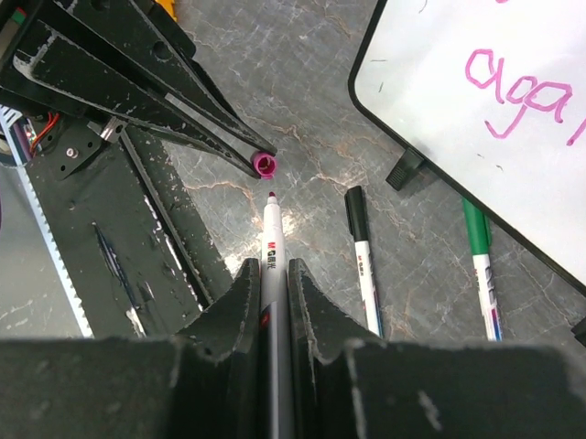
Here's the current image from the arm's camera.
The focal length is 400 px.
Pixel x=18, y=329 appears at a camera distance of 0.399 m.
Measured point to point, pixel x=407, y=204 and pixel x=453, y=236 are 0.039 m apart.
From the viewpoint of this photo, pixel x=453, y=236 is 0.284 m away.
